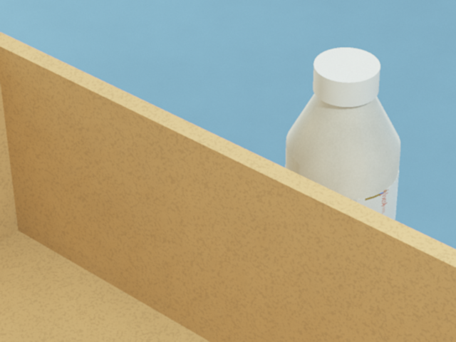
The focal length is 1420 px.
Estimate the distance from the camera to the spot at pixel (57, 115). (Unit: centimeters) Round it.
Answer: 69 centimeters
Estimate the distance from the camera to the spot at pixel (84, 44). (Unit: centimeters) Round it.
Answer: 93 centimeters
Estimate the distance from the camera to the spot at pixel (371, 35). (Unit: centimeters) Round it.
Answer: 94 centimeters
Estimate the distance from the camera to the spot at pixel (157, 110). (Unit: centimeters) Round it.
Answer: 65 centimeters
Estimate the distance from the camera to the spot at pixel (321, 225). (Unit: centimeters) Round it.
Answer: 60 centimeters
